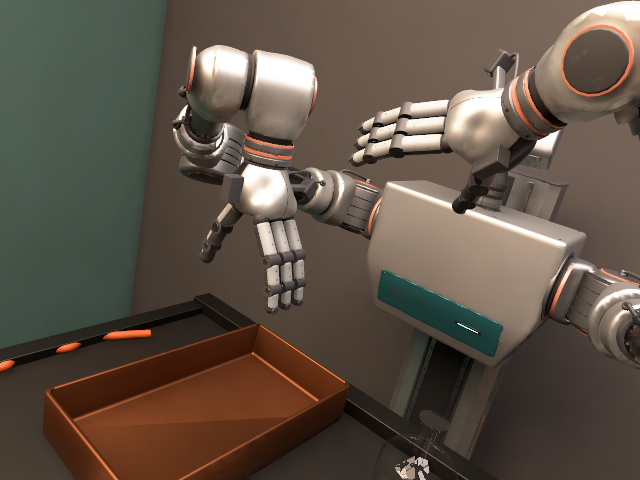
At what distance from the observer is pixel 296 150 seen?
164.5 centimetres

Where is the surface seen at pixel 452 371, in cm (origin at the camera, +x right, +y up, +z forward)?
(31.0, -30.8, 114.8)

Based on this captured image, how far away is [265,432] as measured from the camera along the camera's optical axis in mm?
742

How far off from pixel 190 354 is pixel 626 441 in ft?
3.319

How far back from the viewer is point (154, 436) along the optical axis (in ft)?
2.561

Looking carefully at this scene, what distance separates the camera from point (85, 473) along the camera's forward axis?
0.655m

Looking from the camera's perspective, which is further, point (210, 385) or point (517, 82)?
point (210, 385)

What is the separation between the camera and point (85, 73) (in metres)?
1.826

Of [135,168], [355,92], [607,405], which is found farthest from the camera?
[135,168]

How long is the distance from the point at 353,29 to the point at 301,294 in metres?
1.105

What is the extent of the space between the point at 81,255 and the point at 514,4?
6.054ft

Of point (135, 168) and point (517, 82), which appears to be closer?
point (517, 82)

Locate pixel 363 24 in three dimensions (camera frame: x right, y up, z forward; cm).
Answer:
(12.8, 63.3, 144.0)

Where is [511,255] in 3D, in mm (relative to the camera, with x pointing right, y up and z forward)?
(331, -27, 846)

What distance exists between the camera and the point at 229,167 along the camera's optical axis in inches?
32.91

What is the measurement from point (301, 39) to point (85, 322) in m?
1.563

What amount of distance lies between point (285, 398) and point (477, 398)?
0.467 meters

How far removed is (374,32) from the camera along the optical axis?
1.421 meters

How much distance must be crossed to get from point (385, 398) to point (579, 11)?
1.162m

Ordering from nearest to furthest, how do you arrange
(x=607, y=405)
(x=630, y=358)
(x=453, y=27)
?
(x=630, y=358)
(x=607, y=405)
(x=453, y=27)

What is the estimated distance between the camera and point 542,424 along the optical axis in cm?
125.0

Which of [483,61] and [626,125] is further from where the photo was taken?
[483,61]

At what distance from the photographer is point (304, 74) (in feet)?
1.773
